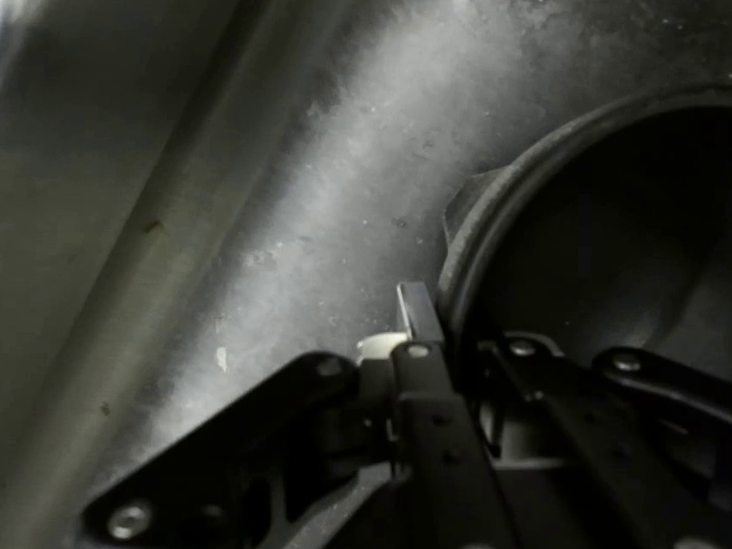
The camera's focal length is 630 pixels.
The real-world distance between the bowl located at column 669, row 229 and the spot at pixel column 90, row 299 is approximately 6.9 inches.
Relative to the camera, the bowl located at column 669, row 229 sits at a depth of 7.3 inches.
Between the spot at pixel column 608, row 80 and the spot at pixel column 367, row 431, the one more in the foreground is the spot at pixel column 367, row 431.
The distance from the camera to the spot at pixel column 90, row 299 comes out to 7.7 inches.
